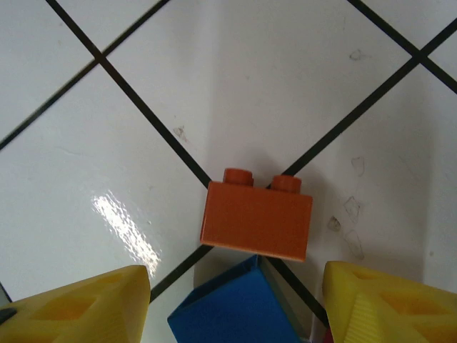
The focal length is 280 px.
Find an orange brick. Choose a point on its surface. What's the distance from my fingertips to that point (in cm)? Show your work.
Where the fingertips would meet: pixel (234, 278), depth ≈ 9.3 cm
Orange brick: pixel (258, 218), depth ≈ 8.4 cm
Forward = object depth − fingertip depth = 8.4 − 9.3 = -0.9 cm
Right of the fingertips ≈ 0.7 cm
Down from the fingertips ≈ -2.1 cm
Straight-line distance = √(forward² + right² + down²) = √((-0.9)² + 0.7² + (-2.1)²) = 2.4 cm
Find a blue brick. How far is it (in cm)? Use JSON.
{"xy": [228, 308], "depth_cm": 8.1}
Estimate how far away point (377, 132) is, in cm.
11.3
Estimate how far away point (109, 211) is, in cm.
12.2
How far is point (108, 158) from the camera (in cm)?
12.5
